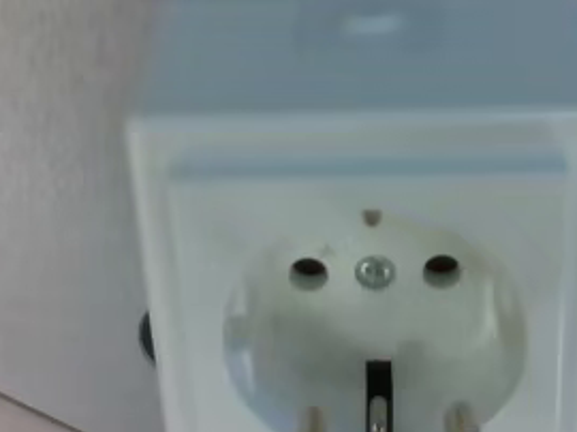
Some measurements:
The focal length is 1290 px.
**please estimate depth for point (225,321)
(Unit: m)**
0.171 metres from the camera.

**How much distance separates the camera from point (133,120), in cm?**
It's 16.4 centimetres away.

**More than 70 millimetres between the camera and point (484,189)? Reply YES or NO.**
YES

